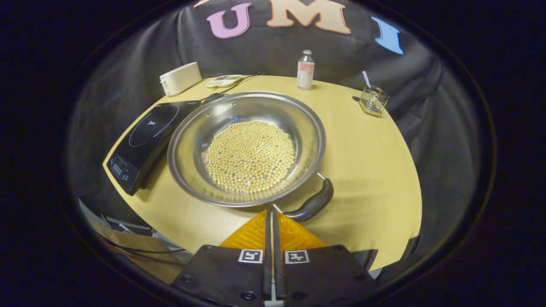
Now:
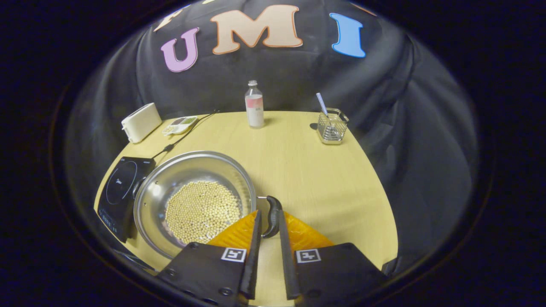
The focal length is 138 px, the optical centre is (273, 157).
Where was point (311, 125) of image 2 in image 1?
[353, 97]
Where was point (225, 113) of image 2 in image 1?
[270, 75]
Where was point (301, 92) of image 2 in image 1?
[346, 70]
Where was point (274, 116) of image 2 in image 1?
[319, 84]
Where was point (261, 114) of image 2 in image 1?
[311, 78]
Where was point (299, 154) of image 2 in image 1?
[345, 116]
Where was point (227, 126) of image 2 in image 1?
[274, 87]
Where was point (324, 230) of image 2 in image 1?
[368, 180]
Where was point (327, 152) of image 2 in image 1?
[368, 121]
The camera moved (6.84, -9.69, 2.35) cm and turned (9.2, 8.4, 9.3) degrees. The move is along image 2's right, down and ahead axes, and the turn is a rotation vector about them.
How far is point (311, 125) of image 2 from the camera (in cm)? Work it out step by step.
In image 1: (353, 97)
Lens distortion: too large to triangulate
Estimated depth: about 51.6 cm
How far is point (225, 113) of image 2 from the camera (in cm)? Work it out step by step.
In image 1: (270, 75)
Lens distortion: too large to triangulate
Estimated depth: about 63.2 cm
